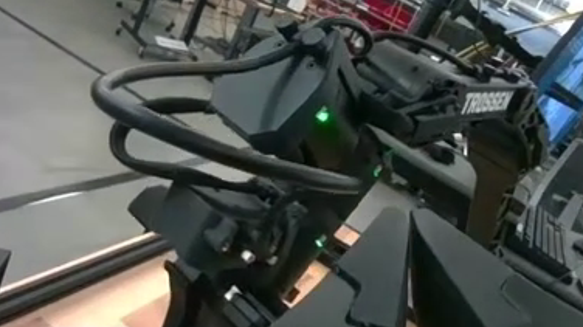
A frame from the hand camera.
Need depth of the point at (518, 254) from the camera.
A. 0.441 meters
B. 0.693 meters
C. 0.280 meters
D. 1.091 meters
D
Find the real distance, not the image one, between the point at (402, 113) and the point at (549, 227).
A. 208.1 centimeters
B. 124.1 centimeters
B
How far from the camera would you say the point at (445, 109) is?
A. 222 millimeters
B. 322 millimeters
B
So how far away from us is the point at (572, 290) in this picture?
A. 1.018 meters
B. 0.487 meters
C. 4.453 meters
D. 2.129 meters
A
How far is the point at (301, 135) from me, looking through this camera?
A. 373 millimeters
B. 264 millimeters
B
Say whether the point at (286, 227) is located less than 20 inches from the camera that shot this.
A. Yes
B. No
A
